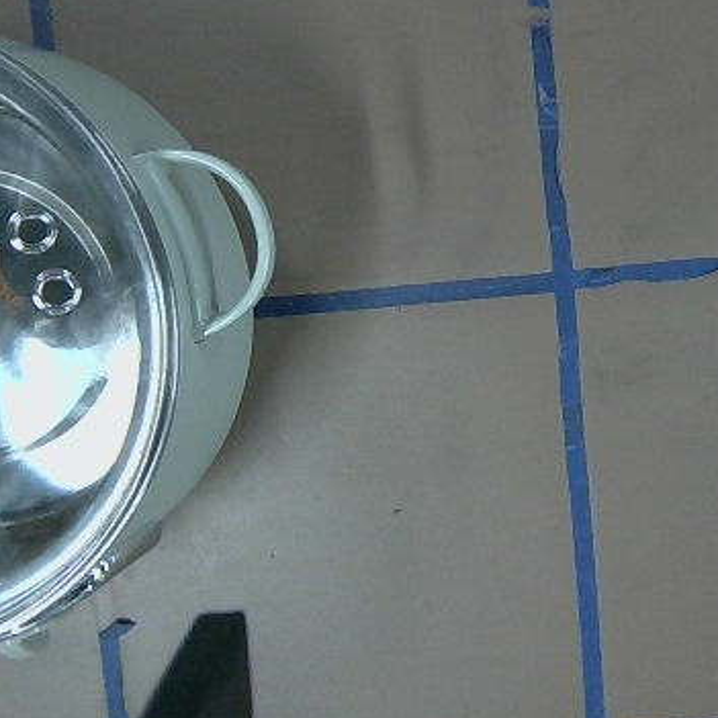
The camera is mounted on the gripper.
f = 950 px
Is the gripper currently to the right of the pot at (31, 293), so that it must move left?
Yes
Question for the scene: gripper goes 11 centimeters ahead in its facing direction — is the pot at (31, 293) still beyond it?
Yes
